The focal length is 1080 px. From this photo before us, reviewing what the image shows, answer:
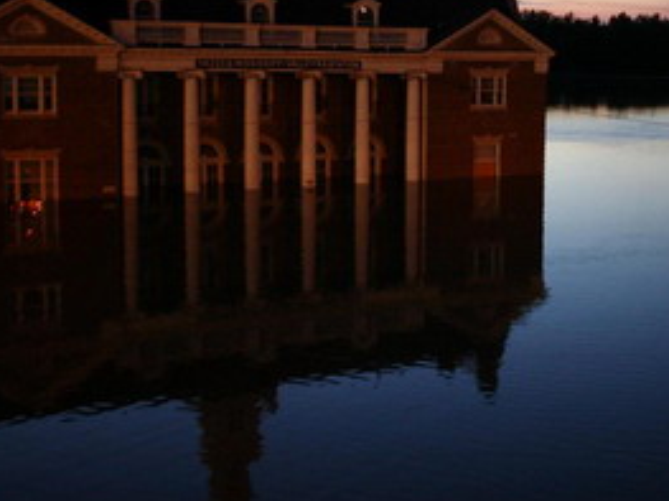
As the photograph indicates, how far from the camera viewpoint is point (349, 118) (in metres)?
53.2

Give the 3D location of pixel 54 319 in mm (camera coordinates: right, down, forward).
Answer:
(-6797, 1630, 28131)

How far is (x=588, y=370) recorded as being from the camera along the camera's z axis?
23.0 meters

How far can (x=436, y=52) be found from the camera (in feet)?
166

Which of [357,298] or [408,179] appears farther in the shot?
[408,179]

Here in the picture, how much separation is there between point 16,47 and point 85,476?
29472 millimetres

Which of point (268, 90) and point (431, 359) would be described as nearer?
point (431, 359)

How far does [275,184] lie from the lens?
168ft

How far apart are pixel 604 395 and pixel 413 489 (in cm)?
592

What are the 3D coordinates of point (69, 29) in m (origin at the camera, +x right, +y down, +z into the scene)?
(-10.48, -8.87, 44.31)

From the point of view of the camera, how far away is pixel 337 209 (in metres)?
45.0

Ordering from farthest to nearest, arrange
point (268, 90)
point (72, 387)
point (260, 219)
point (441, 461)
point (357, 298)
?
point (268, 90), point (260, 219), point (357, 298), point (72, 387), point (441, 461)

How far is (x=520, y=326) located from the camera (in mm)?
26990

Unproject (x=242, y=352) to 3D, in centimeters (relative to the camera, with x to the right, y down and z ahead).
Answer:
(-199, 224, 2496)

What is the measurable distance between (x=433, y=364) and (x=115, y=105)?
2584 cm

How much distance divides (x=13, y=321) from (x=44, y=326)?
103cm

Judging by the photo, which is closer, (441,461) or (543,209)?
(441,461)

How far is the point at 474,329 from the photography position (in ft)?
88.3

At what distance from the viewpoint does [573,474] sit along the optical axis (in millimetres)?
17440

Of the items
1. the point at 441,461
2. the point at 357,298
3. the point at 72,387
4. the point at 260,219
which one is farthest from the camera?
the point at 260,219

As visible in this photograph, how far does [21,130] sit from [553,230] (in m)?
21.5

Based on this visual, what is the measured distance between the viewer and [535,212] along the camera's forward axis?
45.8 m

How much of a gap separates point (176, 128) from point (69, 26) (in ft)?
23.0
